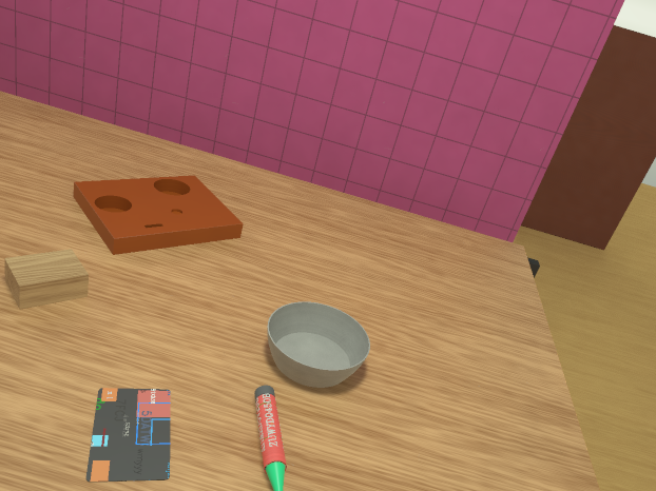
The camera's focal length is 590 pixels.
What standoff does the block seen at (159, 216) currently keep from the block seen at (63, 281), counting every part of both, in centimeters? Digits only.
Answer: 5.0
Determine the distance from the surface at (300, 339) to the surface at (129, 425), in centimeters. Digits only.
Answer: 18.4
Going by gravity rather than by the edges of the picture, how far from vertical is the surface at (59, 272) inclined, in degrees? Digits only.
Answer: 90
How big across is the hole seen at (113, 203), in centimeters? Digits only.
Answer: 4.0
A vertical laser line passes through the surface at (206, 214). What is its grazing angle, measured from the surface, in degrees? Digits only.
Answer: 90
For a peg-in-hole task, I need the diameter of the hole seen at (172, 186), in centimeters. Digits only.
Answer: 4.4
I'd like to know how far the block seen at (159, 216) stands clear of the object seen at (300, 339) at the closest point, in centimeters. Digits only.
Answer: 16.6
